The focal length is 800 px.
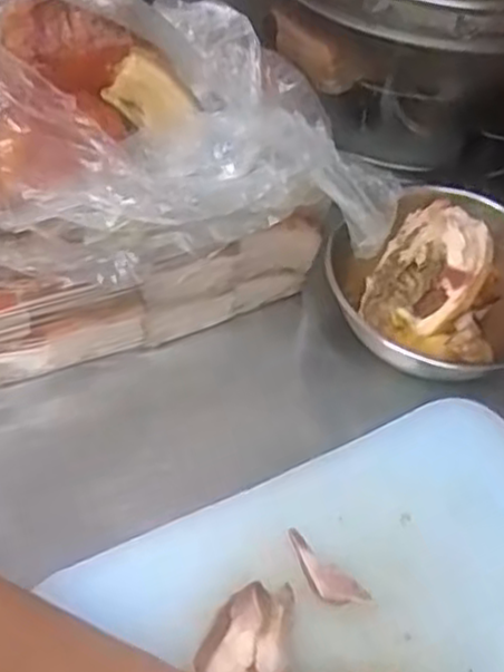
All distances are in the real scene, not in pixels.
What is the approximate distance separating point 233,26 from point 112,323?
0.22m

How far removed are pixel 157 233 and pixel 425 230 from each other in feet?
0.74

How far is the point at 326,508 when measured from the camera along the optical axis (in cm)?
51.1

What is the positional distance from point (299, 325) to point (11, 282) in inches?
9.31

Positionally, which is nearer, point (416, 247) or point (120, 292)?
point (120, 292)

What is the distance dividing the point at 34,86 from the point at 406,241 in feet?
1.05

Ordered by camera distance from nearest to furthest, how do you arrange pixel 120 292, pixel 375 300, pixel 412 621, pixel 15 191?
pixel 15 191 < pixel 412 621 < pixel 120 292 < pixel 375 300

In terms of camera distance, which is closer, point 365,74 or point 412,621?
point 412,621

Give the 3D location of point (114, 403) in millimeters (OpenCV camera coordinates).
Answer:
(-109, 53, 640)

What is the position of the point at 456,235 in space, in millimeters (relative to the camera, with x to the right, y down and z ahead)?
(155, -77, 612)

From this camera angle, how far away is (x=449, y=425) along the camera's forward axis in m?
0.54

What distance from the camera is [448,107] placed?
0.64 metres

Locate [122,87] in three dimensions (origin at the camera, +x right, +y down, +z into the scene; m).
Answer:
(-0.077, -0.148, 0.464)

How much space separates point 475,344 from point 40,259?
0.27 metres

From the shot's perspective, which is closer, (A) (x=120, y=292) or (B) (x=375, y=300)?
(A) (x=120, y=292)

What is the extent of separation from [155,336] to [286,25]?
0.27 meters

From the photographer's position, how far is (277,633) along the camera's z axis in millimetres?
453

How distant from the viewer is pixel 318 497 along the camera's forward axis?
0.51 meters

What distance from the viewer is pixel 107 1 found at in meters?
0.45

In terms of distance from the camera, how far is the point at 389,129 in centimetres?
72.8

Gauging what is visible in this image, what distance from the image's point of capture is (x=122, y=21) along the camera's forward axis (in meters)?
0.46

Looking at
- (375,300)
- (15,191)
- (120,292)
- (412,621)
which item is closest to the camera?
(15,191)

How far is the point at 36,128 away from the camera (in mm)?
427
